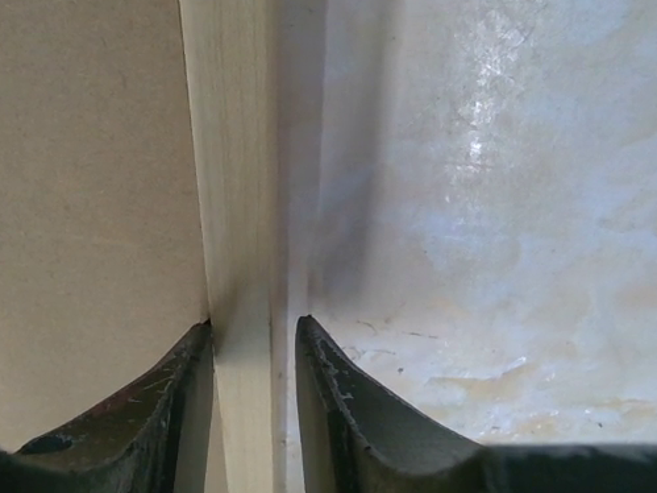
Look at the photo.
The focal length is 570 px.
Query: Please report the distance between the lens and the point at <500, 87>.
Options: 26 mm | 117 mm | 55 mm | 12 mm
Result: 117 mm
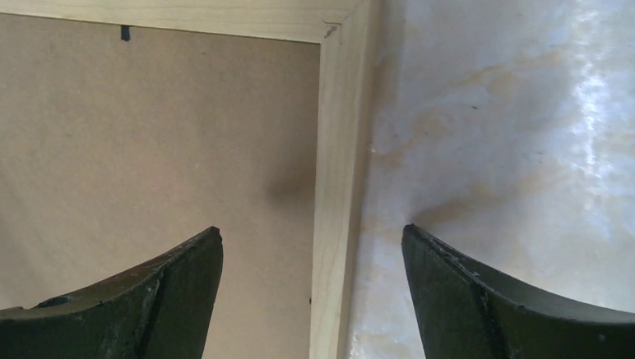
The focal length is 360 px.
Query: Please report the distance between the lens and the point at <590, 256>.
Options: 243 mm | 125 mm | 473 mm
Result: 125 mm
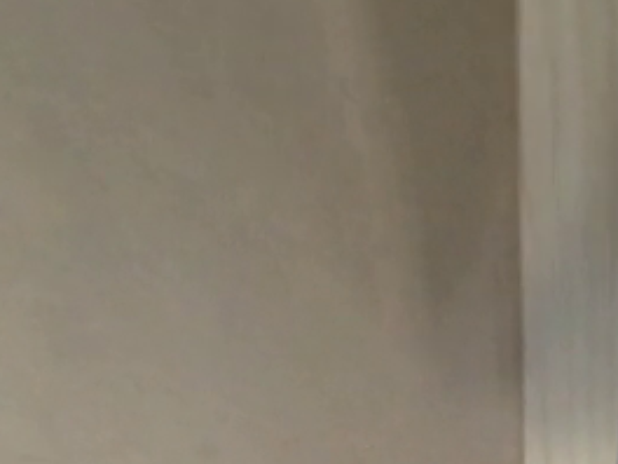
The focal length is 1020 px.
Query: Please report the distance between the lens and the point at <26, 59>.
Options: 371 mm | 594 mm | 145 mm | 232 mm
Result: 145 mm
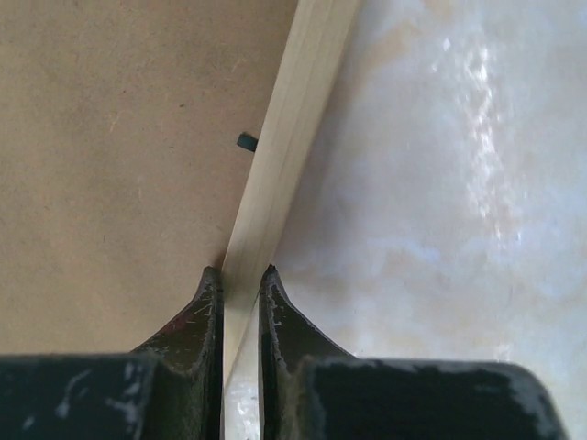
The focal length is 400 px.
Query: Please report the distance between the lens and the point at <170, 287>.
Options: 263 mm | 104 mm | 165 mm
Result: 165 mm
